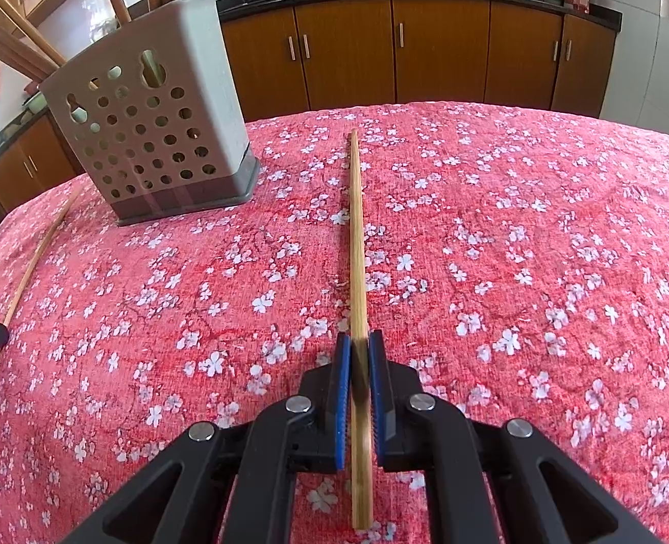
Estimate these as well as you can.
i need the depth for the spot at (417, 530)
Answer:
8.0 centimetres
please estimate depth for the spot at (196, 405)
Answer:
12.1 centimetres
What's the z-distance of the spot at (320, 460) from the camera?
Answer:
6.6 centimetres
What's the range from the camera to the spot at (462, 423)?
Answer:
6.7 centimetres
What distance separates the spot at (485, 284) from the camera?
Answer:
14.0 centimetres
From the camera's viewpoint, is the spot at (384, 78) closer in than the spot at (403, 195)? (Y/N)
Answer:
N
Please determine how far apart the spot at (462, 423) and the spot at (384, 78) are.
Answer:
137.1 centimetres
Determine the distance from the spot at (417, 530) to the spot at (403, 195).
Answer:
17.8 centimetres
